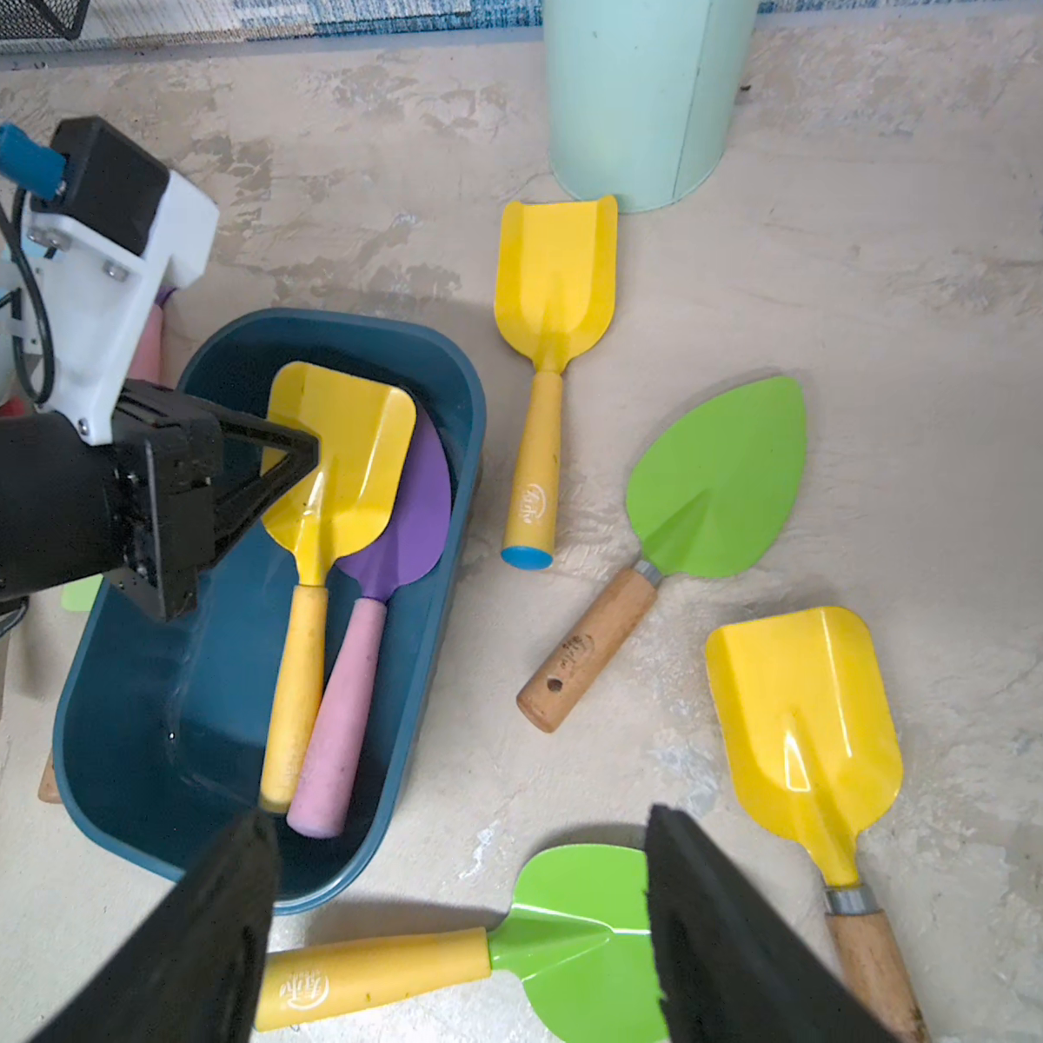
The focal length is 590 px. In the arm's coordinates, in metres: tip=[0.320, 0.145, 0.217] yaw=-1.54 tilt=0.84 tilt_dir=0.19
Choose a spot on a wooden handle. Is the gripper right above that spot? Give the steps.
Wooden handle: pixel (583, 654)
Where the gripper would land: (532, 788)
Offset right in the image ≈ 0.027 m
Offset up in the image ≈ 0.054 m
Image right, in the arm's axes = (cos(yaw), sin(yaw)) = (cos(-1.54), sin(-1.54)) = (0.031, -1.000)
Image up, in the arm's axes = (-sin(yaw), cos(yaw)) = (1.000, 0.031)
Move = offset right · image right + offset up · image up = 0.027 · (0.031, -1.000) + 0.054 · (1.000, 0.031) = (0.055, -0.025) m
New position = tip + move = (0.320, 0.145) + (0.055, -0.025) = (0.375, 0.120) m
Length of the move = √(0.055² + (-0.025)²) = 0.060 m
Lined up (within 0.02 m)? 0.060 ≥ 0.02, so no
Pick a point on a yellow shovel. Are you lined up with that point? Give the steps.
Yellow shovel: pixel (554, 288)
Where the gripper would land: (532, 788)
Offset right in the image ≈ 0.024 m
Offset up in the image ≈ 0.252 m
Image right, in the arm's axes = (cos(yaw), sin(yaw)) = (cos(-1.54), sin(-1.54)) = (0.031, -1.000)
Image up, in the arm's axes = (-sin(yaw), cos(yaw)) = (1.000, 0.031)
Move = offset right · image right + offset up · image up = 0.024 · (0.031, -1.000) + 0.252 · (1.000, 0.031) = (0.253, -0.016) m
New position = tip + move = (0.320, 0.145) + (0.253, -0.016) = (0.573, 0.129) m
Length of the move = √(0.253² + (-0.016)²) = 0.254 m
Lined up (within 0.02 m)? 0.254 ≥ 0.02, so no
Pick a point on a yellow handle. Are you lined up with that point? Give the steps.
Yellow handle: pixel (352, 975)
Where the gripper would land: (532, 788)
Offset right in the image ≈ -0.078 m
Offset up in the image ≈ -0.069 m
Image right, in the arm's axes = (cos(yaw), sin(yaw)) = (cos(-1.54), sin(-1.54)) = (0.031, -1.000)
Image up, in the arm's axes = (-sin(yaw), cos(yaw)) = (1.000, 0.031)
Move = offset right · image right + offset up · image up = -0.078 · (0.031, -1.000) + (-0.069) · (1.000, 0.031) = (-0.071, 0.076) m
New position = tip + move = (0.320, 0.145) + (-0.071, 0.076) = (0.249, 0.221) m
Length of the move = √((-0.071)² + 0.076²) = 0.104 m
Lined up (within 0.02 m)? 0.104 ≥ 0.02, so no
